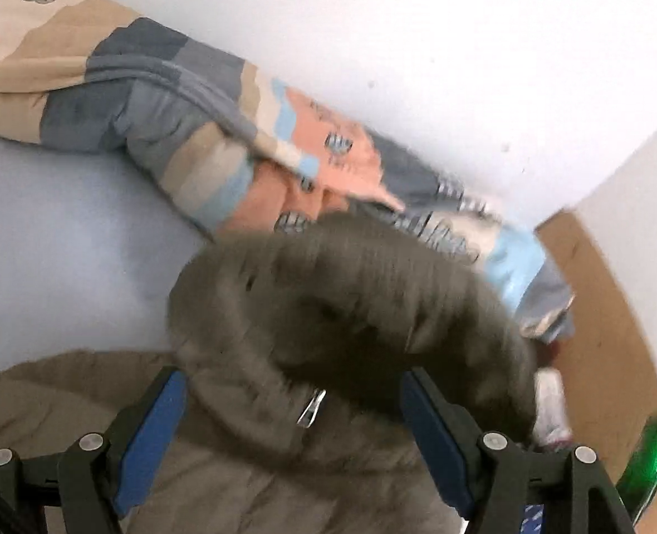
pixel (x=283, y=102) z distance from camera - 20.2 inches
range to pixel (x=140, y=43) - 13.9 inches
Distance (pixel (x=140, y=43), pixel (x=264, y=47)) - 15.3 inches
